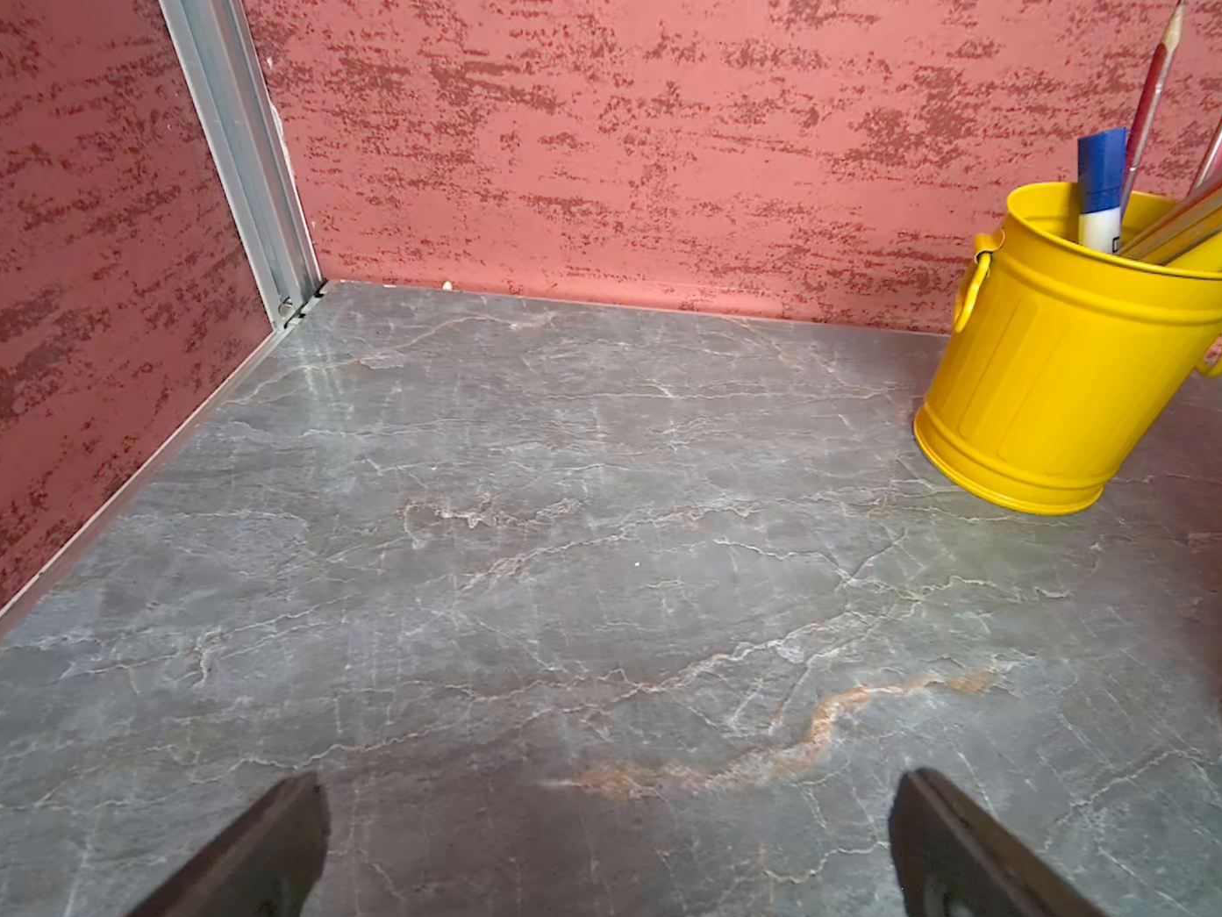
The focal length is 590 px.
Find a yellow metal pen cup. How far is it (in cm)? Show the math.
Location: (1084, 333)
Endpoints: (1011, 508), (1122, 258)
Apparent size = √((1122 - 1011)² + (508 - 258)²) = 274 px
Physical size ≈ 11.3 cm
Depth = focal length × physical size / apparent size = 590 × 11.3 / 274 = 24.3 cm
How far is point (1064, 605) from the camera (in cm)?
25.0
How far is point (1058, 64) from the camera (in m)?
0.34
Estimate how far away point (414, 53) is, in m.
0.37
